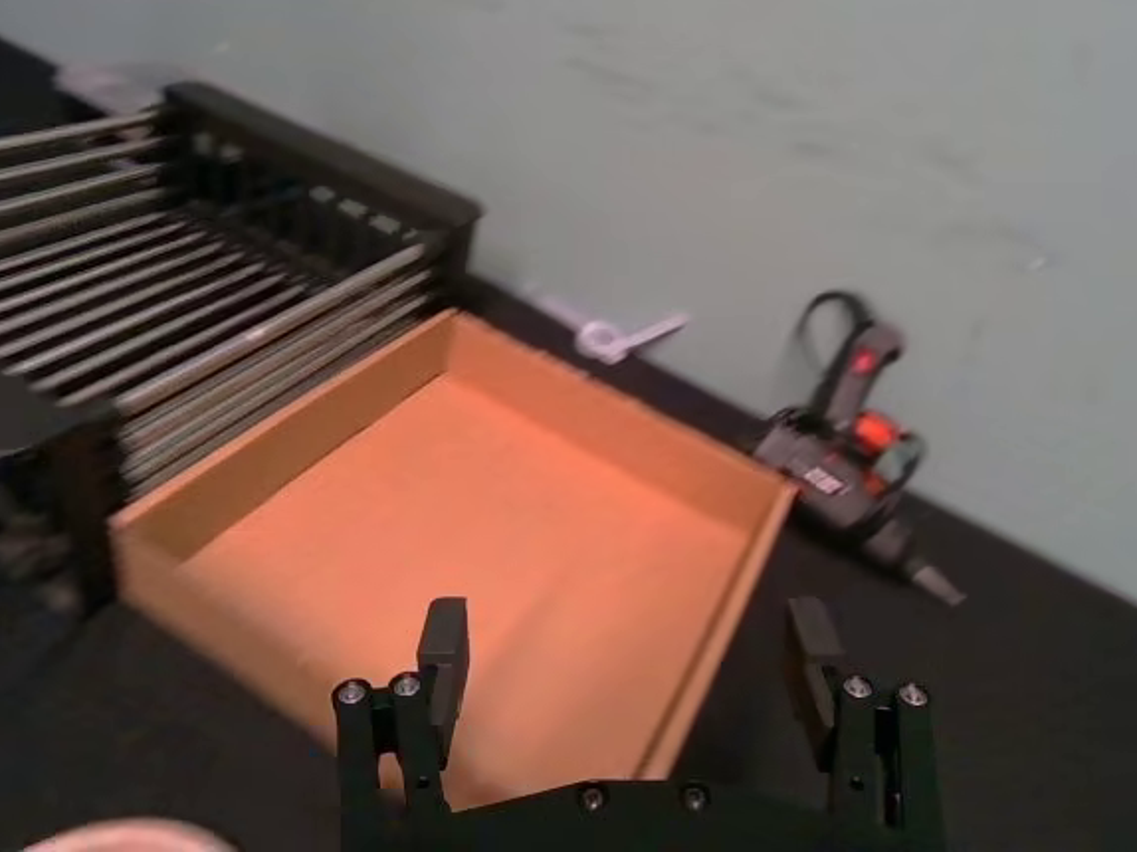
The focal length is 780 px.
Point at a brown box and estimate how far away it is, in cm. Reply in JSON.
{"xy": [468, 466], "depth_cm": 38.2}
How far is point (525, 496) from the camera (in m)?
0.375
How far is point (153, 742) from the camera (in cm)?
24.6
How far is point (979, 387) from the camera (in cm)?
40.7
